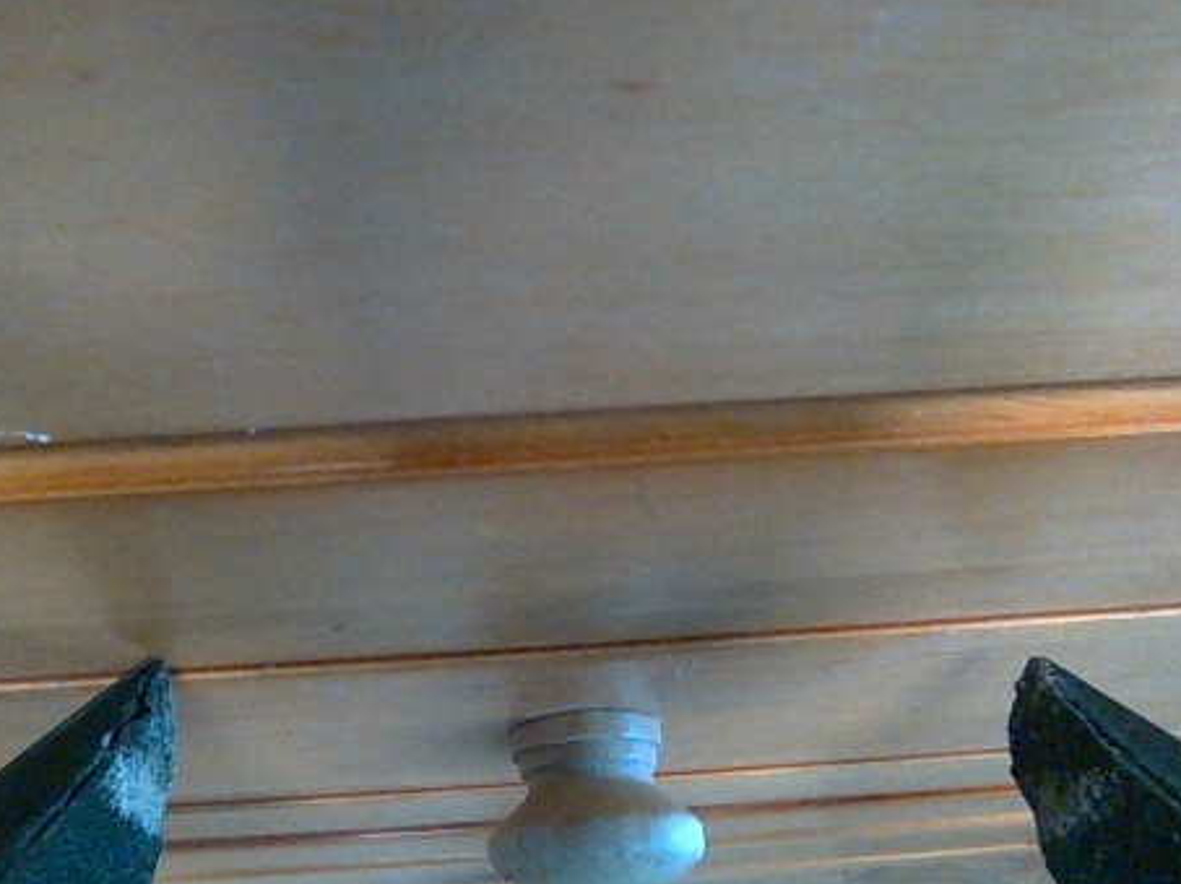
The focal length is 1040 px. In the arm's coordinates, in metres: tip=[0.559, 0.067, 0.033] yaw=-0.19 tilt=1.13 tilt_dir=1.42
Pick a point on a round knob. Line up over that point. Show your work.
Round knob: at (597, 835)
Spot straight below the gripper: (566, 676)
Error right in the picture: about 0.004 m
Error up in the picture: about -0.008 m
Picture right, in the arm's axes = (cos(yaw), sin(yaw)) = (cos(-0.19), sin(-0.19)) = (0.982, -0.189)
Picture up, in the arm's axes = (-sin(yaw), cos(yaw)) = (0.189, 0.982)
Move = error right * picture right + error up * picture up = 0.004 * (0.982, -0.189) + (-0.008) * (0.189, 0.982) = (0.002, -0.009) m
Goal = tip + move = (0.559, 0.067) + (0.002, -0.009) = (0.561, 0.058) m
Length of the move = sqrt(0.002^2 + (-0.009)^2) = 0.009 m
Lined up before moving (within 0.02 m)? 0.009 < 0.02, so yes
